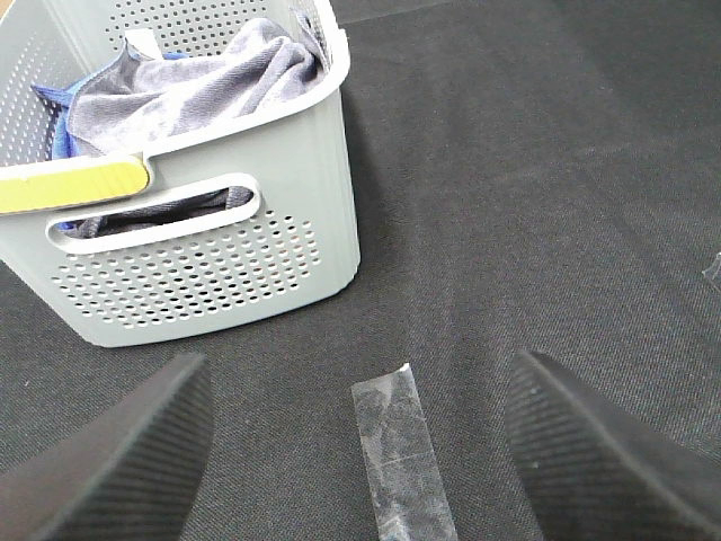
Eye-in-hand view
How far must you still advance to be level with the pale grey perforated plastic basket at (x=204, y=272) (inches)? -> 9.1 in.
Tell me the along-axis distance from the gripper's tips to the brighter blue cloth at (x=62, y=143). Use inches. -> 14.4 in.
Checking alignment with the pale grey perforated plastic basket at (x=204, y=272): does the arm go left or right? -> Left.
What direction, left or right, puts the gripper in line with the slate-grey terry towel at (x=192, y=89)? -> Left.
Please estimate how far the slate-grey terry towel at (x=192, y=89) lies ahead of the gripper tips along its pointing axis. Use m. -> 0.356 m.
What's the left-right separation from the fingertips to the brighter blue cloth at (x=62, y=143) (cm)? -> 23.9 cm to the left.
